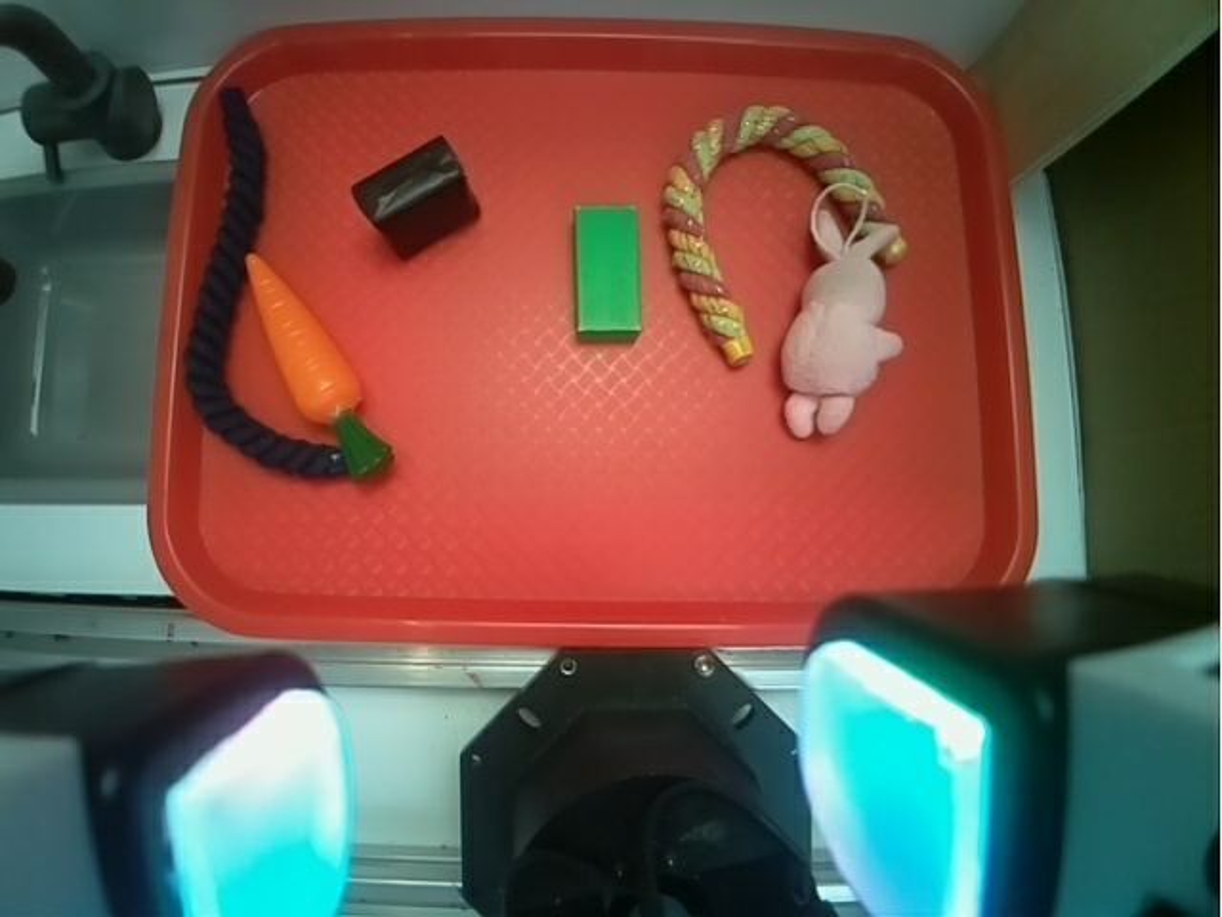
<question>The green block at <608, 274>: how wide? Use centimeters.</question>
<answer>2.9 centimeters, roughly.</answer>
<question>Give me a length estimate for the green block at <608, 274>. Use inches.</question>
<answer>It measures roughly 2.4 inches.</answer>
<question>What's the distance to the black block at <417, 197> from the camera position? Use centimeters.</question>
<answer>26.1 centimeters, roughly.</answer>
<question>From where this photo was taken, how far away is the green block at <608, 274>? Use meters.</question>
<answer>Looks like 0.281 meters.</answer>
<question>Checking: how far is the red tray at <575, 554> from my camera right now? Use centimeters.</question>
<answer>Roughly 28.7 centimeters.</answer>
